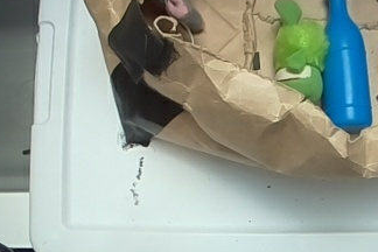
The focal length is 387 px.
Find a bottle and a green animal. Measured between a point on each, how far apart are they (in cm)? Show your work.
Bottle: pixel (347, 57), depth: about 26.8 cm
Green animal: pixel (300, 50), depth: about 25.6 cm
Gap across the image: about 3.4 cm
Depth gap = 26.8 - 25.6 = 1.2 cm
Straight-line distance = sqrt(gap across the image^2 + depth gap^2) = sqrt(3.4^2 + 1.2^2) = 3.6 cm
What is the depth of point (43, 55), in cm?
29.6
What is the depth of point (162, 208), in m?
0.283
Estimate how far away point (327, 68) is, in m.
0.272
